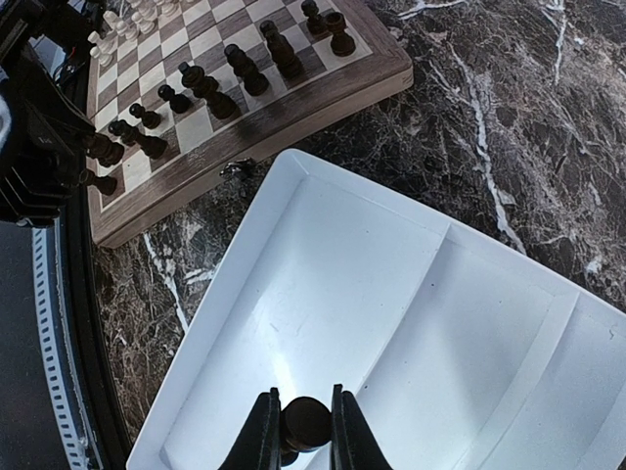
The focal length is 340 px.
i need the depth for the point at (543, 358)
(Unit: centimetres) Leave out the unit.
15.3
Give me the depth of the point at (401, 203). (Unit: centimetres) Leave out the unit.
17.2
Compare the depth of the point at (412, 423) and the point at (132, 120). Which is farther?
point at (132, 120)
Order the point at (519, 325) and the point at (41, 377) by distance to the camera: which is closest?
point at (519, 325)
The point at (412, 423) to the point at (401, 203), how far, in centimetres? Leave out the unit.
12.9
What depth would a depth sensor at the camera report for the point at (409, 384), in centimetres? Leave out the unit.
17.7
